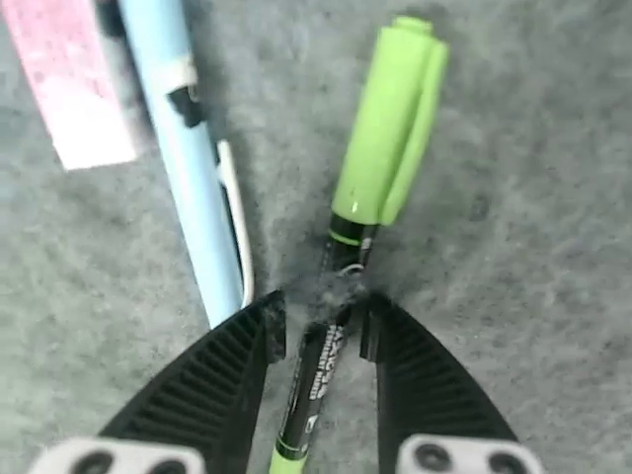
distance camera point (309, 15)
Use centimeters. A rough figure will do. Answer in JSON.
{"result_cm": 9}
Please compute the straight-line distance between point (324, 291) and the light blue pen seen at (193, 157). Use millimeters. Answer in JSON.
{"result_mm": 47}
